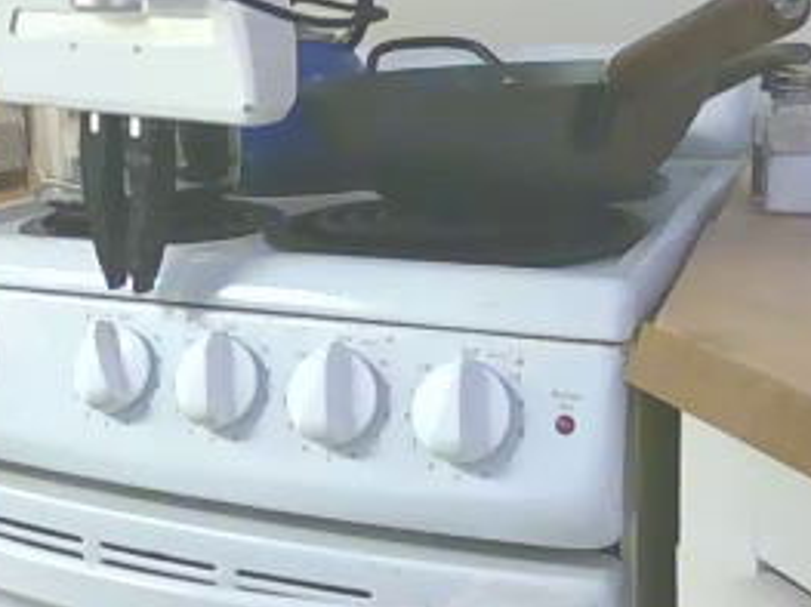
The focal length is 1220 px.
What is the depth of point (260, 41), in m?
0.59
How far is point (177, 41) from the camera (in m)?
0.62
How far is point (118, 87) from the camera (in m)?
0.65
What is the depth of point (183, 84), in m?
0.62
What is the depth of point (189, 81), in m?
0.62
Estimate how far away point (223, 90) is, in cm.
60.6
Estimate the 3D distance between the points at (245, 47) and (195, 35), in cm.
3.6
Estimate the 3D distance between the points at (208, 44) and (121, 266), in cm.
13.9
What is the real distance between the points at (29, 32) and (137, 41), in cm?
7.9
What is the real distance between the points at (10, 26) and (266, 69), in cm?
17.2
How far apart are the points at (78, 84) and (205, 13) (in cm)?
9.3
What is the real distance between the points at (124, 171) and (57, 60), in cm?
7.3
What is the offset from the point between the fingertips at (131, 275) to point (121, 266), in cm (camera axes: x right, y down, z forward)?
-0.4, -0.6, -1.2
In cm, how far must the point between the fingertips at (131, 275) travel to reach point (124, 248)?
2.2
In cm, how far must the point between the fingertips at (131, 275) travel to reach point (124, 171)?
6.2
